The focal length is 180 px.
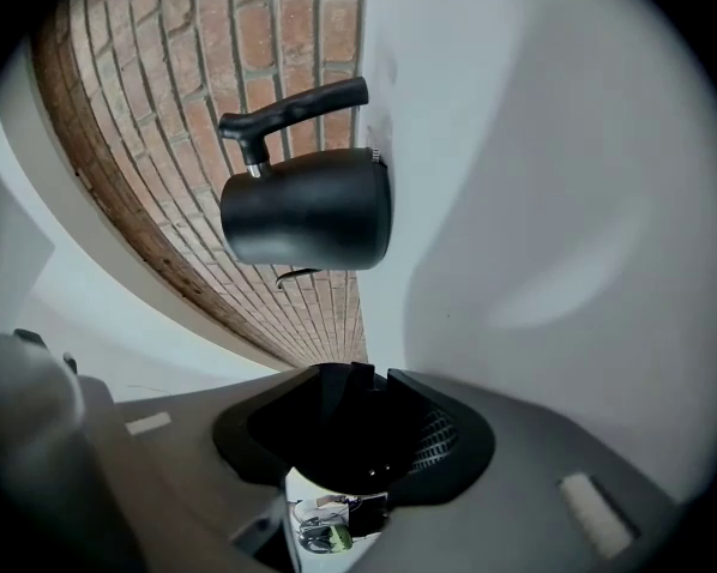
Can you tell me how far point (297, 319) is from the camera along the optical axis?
35.02 inches

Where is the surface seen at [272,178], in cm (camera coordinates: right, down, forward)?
(-7.1, -9.1, 13.0)

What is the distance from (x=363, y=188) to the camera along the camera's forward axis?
132 millimetres

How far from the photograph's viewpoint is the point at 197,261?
455 mm

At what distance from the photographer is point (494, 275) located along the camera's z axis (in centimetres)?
5.3

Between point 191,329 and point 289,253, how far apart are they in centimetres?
77.6

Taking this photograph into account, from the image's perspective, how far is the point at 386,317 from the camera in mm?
189

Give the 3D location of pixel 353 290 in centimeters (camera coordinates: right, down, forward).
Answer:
(-2.1, 1.6, 70.1)

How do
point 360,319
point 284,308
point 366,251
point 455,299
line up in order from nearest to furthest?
point 455,299 → point 366,251 → point 284,308 → point 360,319

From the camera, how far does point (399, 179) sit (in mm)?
121

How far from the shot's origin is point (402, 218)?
126 mm

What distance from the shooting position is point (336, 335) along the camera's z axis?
3.823 ft

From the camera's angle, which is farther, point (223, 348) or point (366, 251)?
point (223, 348)

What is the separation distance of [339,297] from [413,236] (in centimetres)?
64.0

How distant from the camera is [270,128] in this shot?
0.10 m

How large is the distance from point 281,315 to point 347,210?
32.15 inches

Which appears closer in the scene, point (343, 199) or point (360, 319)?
point (343, 199)

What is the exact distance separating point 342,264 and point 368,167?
0.09 meters

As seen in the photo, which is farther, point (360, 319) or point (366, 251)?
point (360, 319)

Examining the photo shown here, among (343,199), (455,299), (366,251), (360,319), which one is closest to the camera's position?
(455,299)

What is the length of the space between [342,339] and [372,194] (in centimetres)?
124.5

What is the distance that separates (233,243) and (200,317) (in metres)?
0.79

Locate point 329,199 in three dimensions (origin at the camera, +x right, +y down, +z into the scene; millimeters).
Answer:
(-23, -68, 134)
